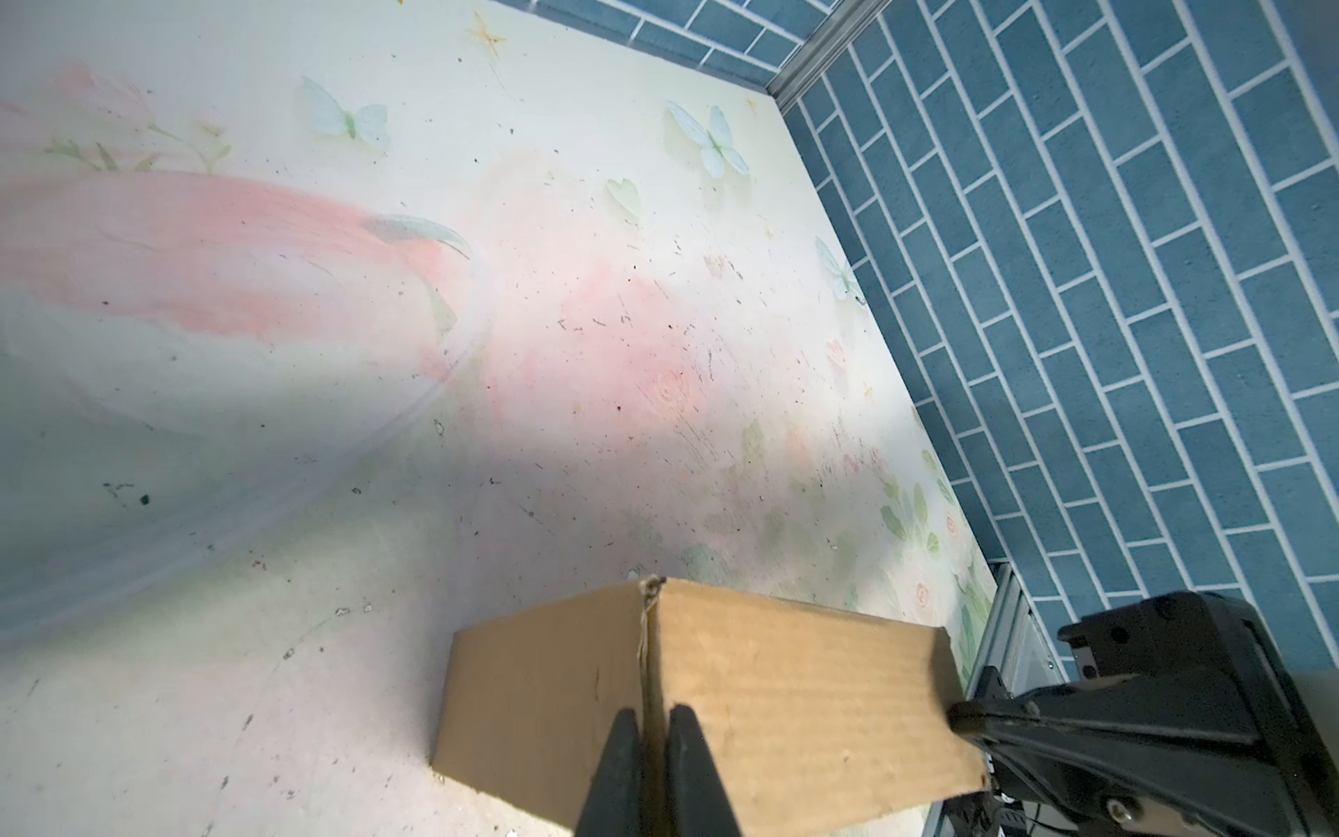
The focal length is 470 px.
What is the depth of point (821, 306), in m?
0.561
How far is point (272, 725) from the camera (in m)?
0.174
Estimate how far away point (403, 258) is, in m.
0.257
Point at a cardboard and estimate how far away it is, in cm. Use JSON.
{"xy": [820, 692], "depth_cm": 12.8}
